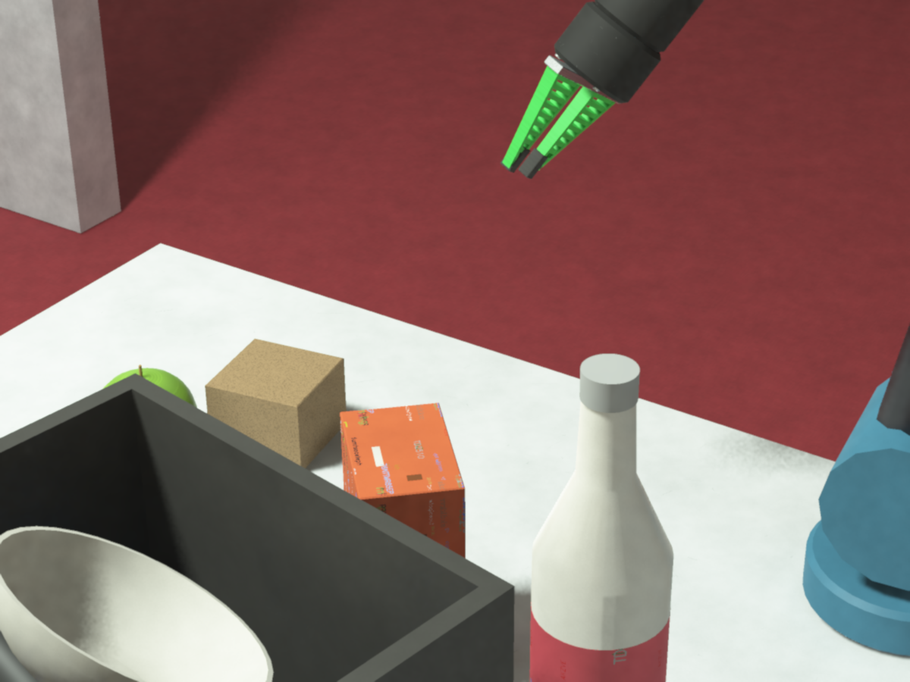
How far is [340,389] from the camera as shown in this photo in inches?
56.06

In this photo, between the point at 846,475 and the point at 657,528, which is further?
the point at 846,475

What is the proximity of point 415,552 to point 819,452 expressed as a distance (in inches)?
69.80

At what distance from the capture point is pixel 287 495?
1.001 metres

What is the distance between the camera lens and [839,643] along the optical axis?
1.211 m

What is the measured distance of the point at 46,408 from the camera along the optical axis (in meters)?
1.471

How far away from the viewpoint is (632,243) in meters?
3.193

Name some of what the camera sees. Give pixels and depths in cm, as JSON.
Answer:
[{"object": "box", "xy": [280, 398], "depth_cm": 136.7}]

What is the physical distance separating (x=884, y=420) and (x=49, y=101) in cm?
222.9

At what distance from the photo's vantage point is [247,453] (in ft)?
3.330

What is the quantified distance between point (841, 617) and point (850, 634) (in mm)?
12

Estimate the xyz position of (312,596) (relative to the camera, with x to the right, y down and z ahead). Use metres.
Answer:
(-0.079, 0.142, 1.023)

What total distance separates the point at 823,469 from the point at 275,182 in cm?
215.8

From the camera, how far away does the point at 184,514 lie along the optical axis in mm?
1087

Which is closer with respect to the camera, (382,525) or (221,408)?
(382,525)

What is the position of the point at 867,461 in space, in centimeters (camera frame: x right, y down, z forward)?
(25.8, 7.5, 115.2)

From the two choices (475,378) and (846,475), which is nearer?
(846,475)

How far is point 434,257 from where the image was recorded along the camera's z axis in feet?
10.350
